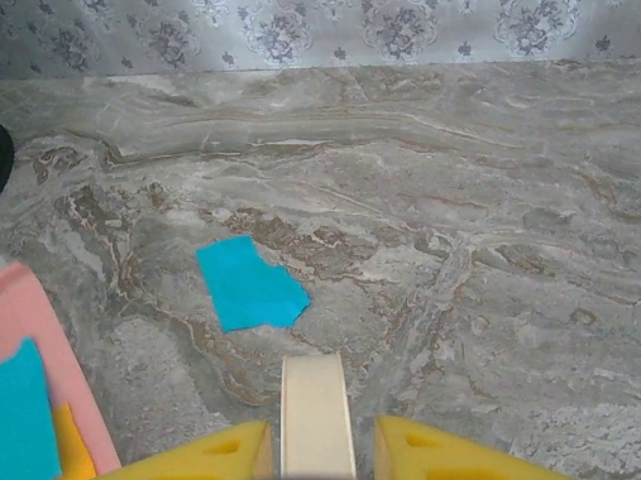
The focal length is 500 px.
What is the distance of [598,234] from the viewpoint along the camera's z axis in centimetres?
33.5

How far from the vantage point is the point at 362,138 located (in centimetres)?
42.7

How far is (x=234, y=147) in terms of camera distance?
17.50 inches

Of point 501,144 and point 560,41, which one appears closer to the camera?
point 501,144

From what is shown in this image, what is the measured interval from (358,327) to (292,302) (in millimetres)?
49

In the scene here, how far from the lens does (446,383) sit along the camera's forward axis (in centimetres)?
28.8

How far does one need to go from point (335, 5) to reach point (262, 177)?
17.2cm

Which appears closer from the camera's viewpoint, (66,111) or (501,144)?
(501,144)

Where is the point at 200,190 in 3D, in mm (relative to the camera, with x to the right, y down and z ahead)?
(-101, -42, 417)

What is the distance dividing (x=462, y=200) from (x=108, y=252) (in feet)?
0.912

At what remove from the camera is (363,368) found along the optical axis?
0.989 ft

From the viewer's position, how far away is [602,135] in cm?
38.8

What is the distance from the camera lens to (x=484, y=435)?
26.8 centimetres

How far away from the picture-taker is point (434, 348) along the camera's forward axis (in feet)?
0.993

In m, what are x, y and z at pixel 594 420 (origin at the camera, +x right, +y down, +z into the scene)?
(0.149, 0.098, 0.264)

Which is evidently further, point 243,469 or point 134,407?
point 134,407

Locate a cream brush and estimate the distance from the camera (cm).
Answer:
(317, 413), 16.0 cm

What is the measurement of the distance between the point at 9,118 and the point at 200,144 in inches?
9.46
